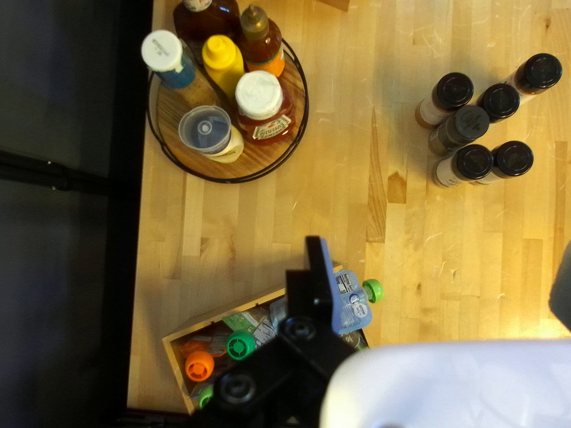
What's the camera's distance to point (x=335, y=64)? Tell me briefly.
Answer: About 65.0 centimetres.
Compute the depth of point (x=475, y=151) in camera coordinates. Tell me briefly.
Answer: Somewhere near 52.7 centimetres.
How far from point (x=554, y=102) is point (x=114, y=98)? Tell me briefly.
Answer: That's roughly 79.6 centimetres.
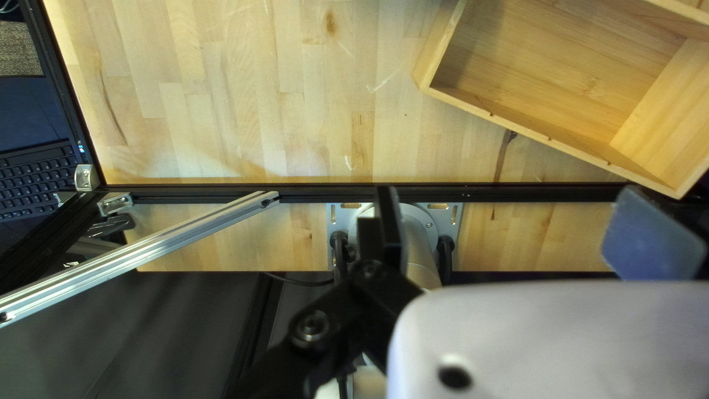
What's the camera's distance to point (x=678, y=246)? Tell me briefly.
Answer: About 12.1 centimetres.
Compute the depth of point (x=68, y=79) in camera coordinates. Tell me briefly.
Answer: Somewhere near 45.2 centimetres.
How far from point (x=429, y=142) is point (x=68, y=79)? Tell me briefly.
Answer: That's roughly 43.6 centimetres.
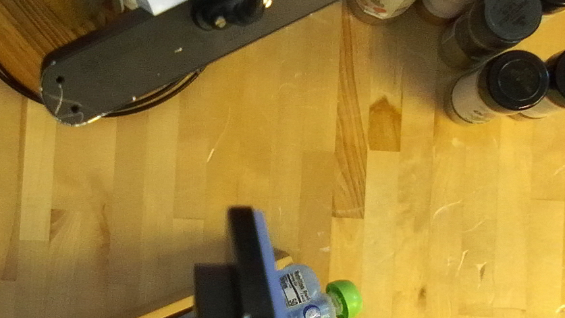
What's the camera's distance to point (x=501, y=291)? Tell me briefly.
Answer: About 65.0 centimetres.
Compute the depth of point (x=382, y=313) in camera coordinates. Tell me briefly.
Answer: Somewhere near 64.1 centimetres.
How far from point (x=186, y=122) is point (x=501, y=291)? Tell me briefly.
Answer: That's roughly 31.2 centimetres.
